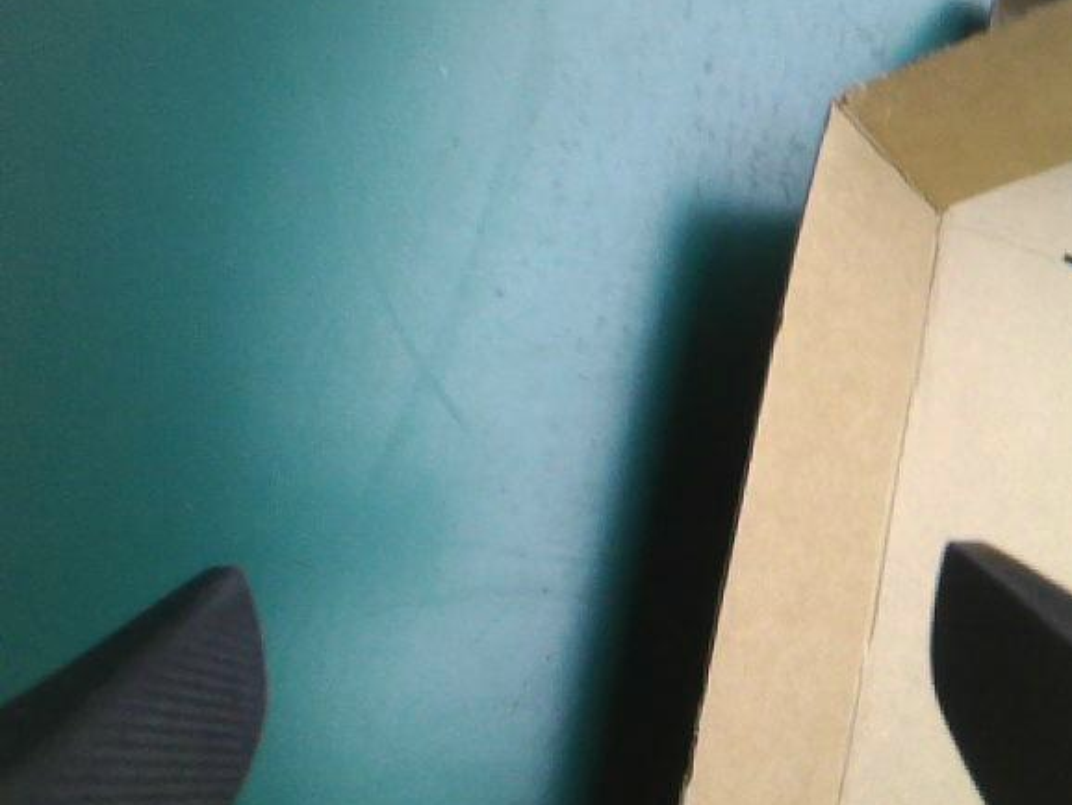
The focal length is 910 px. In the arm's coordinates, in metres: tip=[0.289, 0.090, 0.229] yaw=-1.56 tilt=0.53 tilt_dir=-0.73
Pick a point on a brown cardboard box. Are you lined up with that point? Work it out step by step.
Brown cardboard box: at (970, 388)
Where the gripper would land: (388, 504)
Error right in the image: about 0.216 m
Error up in the image: about 0.030 m
Image right, in the arm's axes = (cos(yaw), sin(yaw)) = (cos(-1.56), sin(-1.56)) = (0.011, -1.000)
Image up, in the arm's axes = (-sin(yaw), cos(yaw)) = (1.000, 0.011)
Move = error right * image right + error up * image up = 0.216 * (0.011, -1.000) + 0.030 * (1.000, 0.011) = (0.032, -0.216) m
Target = tip + move = (0.289, 0.090) + (0.032, -0.216) = (0.321, -0.126) m
Length of the move = sqrt(0.032^2 + (-0.216)^2) = 0.218 m
Lined up (within 0.02 m)? 0.218 >= 0.02, so no
